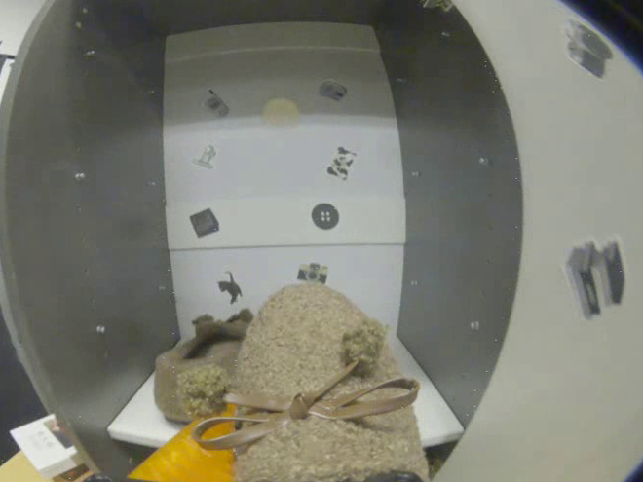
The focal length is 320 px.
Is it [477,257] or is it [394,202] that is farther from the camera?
[394,202]

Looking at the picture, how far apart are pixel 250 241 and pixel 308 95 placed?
274mm

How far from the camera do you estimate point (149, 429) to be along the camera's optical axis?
214 mm

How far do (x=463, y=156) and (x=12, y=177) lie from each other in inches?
14.75

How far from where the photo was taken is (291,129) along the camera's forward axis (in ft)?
1.475

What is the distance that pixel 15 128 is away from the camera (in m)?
0.128

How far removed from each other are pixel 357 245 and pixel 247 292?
18.2cm

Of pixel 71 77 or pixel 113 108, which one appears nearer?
pixel 71 77

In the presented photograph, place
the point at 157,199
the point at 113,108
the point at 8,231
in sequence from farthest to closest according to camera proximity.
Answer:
1. the point at 157,199
2. the point at 113,108
3. the point at 8,231

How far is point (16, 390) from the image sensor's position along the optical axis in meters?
0.508

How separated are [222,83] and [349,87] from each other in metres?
0.195

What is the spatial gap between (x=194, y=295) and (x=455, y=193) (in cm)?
39.9

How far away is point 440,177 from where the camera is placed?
1.128 feet

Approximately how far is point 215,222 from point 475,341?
1.244 ft

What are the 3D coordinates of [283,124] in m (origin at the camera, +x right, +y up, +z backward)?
(-0.046, 0.202, -0.448)

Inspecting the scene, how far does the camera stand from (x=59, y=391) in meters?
0.154

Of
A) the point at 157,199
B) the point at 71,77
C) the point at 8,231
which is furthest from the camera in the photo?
the point at 157,199

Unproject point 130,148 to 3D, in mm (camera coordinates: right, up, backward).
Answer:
(-218, 138, -320)

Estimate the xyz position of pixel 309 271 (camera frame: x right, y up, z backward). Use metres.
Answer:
(-0.017, -0.051, -0.469)

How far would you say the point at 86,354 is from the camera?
20.2 centimetres

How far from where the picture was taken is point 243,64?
0.433m

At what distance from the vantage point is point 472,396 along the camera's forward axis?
0.238 m
